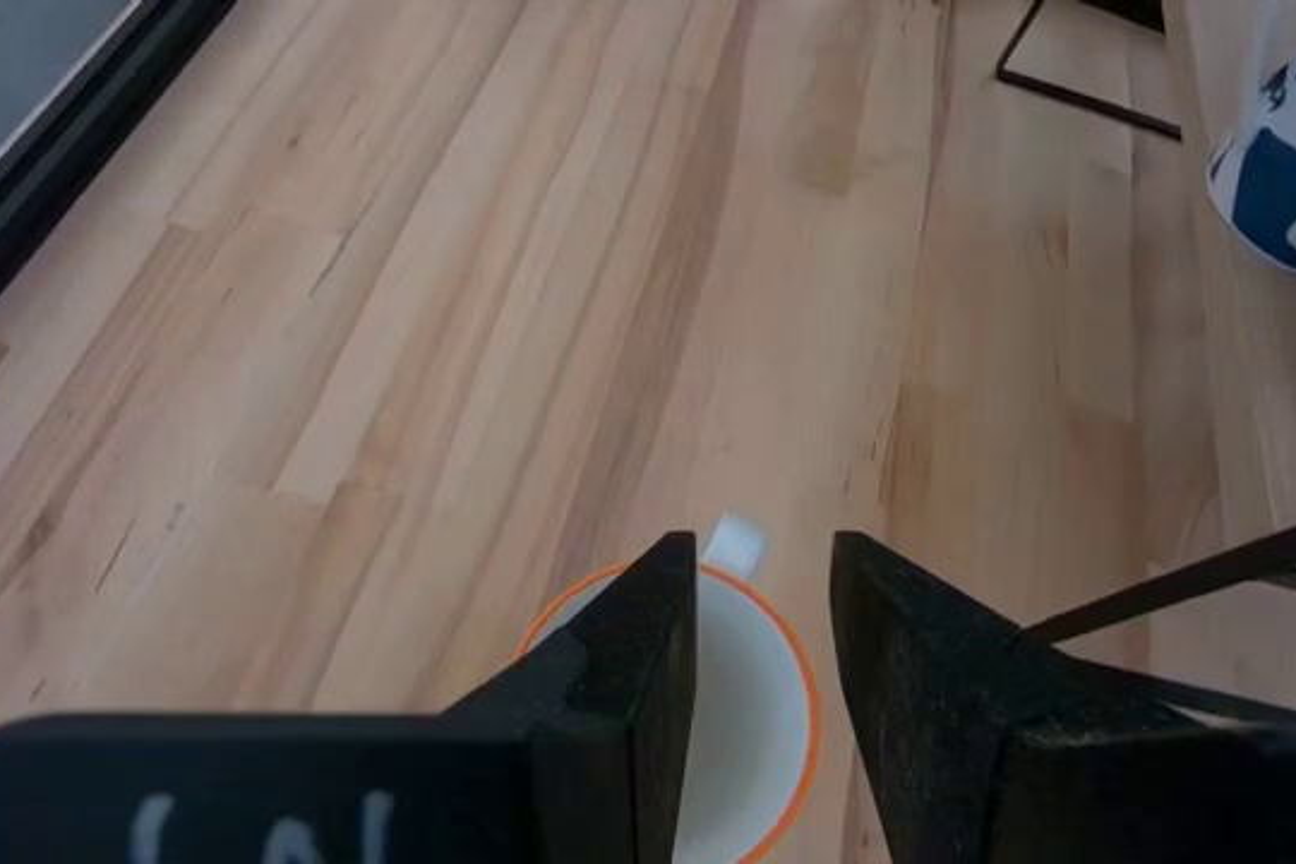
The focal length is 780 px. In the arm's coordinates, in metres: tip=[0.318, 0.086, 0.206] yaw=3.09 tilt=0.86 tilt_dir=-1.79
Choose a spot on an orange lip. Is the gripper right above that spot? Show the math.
Orange lip: pixel (714, 574)
Going straight down, the gripper lands at: (629, 758)
Offset right in the picture: about 0.012 m
Offset up in the picture: about 0.039 m
Picture right, in the arm's axes = (cos(yaw), sin(yaw)) = (cos(3.09), sin(3.09)) = (-0.999, 0.052)
Picture up, in the arm's axes = (-sin(yaw), cos(yaw)) = (-0.052, -0.999)
Move = offset right * picture right + offset up * picture up = 0.012 * (-0.999, 0.052) + 0.039 * (-0.052, -0.999) = (-0.014, -0.038) m
New position = tip + move = (0.318, 0.086) + (-0.014, -0.038) = (0.304, 0.048) m
Distance to move = sqrt((-0.014)^2 + (-0.038)^2) = 0.040 m
Lined up (within 0.02 m)? 0.040 >= 0.02, so no
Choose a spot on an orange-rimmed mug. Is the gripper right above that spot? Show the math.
Orange-rimmed mug: pixel (752, 757)
Going straight down, the gripper lands at: (629, 758)
Offset right in the picture: about 0.025 m
Offset up in the picture: about -0.010 m
Picture right, in the arm's axes = (cos(yaw), sin(yaw)) = (cos(3.09), sin(3.09)) = (-0.999, 0.052)
Picture up, in the arm's axes = (-sin(yaw), cos(yaw)) = (-0.052, -0.999)
Move = offset right * picture right + offset up * picture up = 0.025 * (-0.999, 0.052) + (-0.010) * (-0.052, -0.999) = (-0.024, 0.011) m
New position = tip + move = (0.318, 0.086) + (-0.024, 0.011) = (0.294, 0.097) m
Distance to move = sqrt((-0.024)^2 + 0.011^2) = 0.026 m
Lined up (within 0.02 m)? 0.026 >= 0.02, so no
